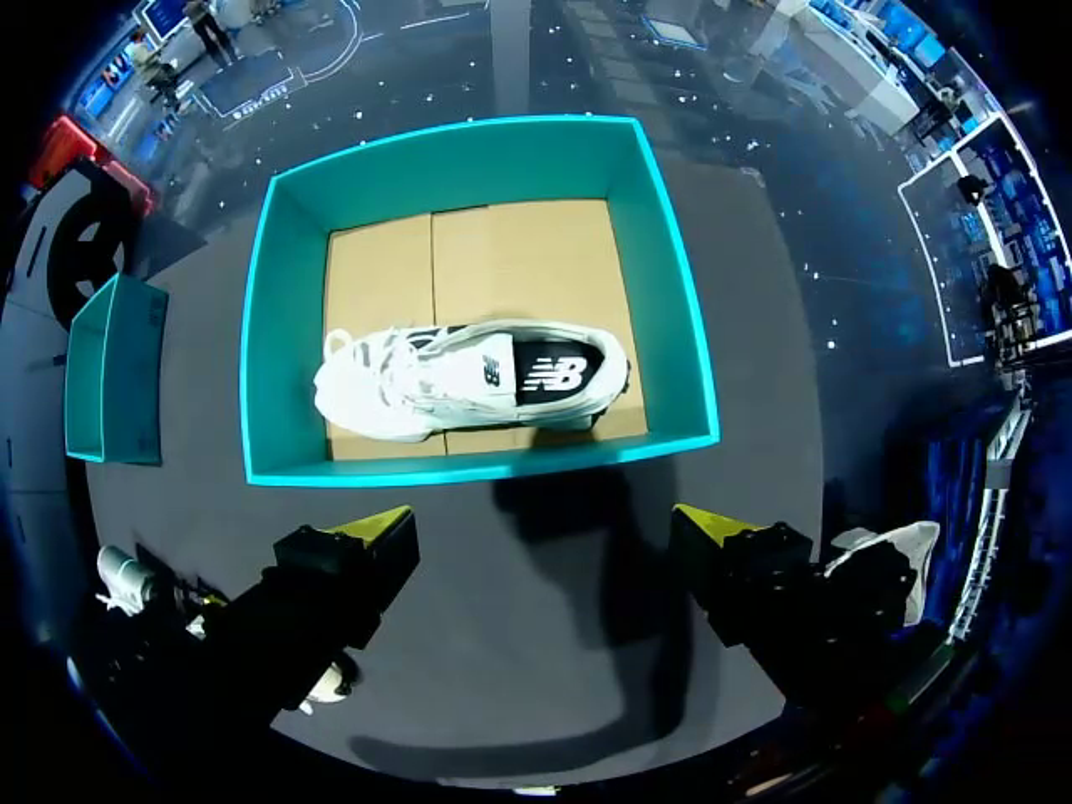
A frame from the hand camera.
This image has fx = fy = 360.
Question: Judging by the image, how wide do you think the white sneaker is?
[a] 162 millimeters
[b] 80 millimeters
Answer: [b]

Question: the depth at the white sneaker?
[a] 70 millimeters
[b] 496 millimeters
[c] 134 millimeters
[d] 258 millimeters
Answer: [d]

